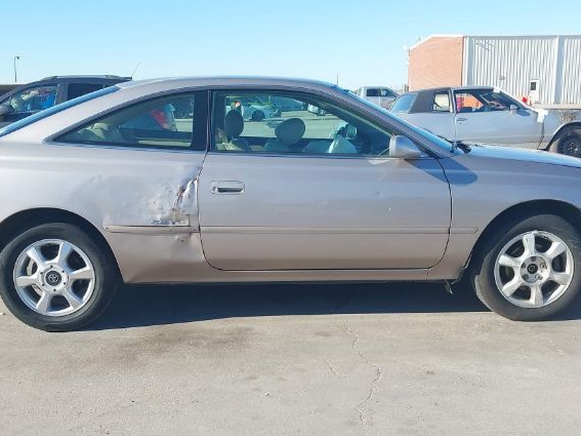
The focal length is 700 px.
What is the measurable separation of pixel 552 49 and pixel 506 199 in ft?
182

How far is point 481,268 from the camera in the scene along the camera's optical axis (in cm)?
467

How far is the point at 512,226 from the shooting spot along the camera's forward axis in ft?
15.2

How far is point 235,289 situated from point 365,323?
1.26 metres

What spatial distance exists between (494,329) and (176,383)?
2.15 metres

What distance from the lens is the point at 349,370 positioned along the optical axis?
3.93 metres

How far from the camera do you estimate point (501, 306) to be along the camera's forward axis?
469 cm

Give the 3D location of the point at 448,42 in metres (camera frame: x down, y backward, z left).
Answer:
(-14.11, -56.83, -12.70)

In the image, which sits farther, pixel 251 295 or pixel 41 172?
pixel 251 295

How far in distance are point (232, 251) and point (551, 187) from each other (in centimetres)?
214

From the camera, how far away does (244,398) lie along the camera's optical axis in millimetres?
3594

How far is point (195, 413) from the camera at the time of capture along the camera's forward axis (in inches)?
135

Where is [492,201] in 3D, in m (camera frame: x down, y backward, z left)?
(-0.11, -4.56, -1.31)

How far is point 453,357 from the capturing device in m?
4.14

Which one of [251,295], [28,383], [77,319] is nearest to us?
[28,383]

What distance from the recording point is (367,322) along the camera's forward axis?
4732 millimetres

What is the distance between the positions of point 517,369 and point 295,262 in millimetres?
1480

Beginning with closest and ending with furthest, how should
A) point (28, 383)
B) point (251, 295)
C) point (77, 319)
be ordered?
point (28, 383), point (77, 319), point (251, 295)

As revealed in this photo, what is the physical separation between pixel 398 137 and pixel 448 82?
5482 centimetres

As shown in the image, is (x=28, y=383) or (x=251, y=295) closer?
(x=28, y=383)

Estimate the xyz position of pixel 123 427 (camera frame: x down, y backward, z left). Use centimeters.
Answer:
(100, -330, 80)

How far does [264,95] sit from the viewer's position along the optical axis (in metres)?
4.66

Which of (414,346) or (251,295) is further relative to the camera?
(251,295)
